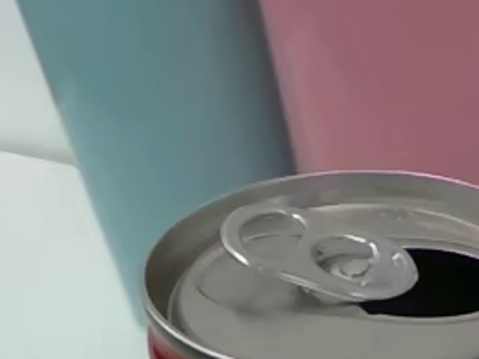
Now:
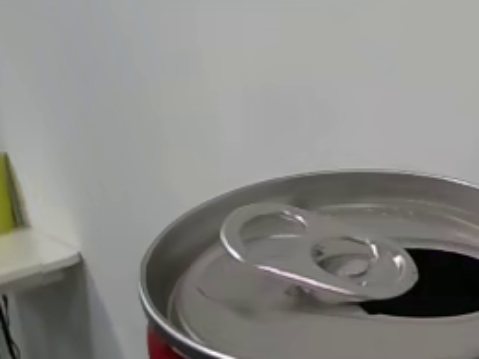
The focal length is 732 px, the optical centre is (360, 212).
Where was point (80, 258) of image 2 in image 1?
out of view
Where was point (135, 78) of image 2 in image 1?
out of view
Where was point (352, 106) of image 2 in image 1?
out of view
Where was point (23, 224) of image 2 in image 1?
out of view
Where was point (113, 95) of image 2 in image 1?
out of view
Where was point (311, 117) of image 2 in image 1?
out of view
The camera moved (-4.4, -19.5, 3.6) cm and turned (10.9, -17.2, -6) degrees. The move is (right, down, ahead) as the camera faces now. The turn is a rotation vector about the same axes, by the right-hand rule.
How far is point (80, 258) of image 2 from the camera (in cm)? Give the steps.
Match in image 1: out of view, so can't triangulate
Depth ≈ 148.8 cm
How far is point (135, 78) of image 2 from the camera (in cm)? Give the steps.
Match in image 1: out of view, so can't triangulate
Depth ≈ 95.5 cm
